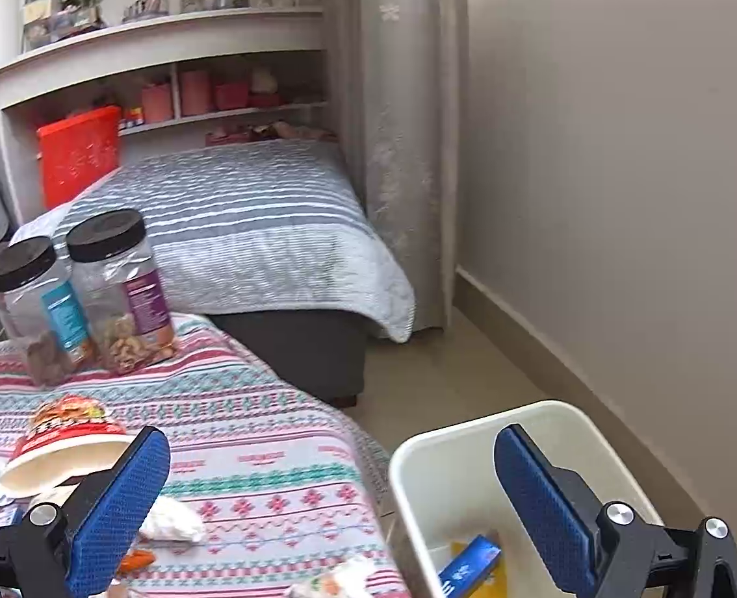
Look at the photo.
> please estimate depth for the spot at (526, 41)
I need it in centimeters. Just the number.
59.8
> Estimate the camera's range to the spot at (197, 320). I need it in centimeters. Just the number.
47.6
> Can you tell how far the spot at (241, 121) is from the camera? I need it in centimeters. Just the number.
121.9
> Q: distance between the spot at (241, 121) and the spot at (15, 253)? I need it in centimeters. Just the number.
106.7
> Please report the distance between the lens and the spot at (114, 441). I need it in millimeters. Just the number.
242
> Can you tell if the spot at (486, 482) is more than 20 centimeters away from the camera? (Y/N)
Y
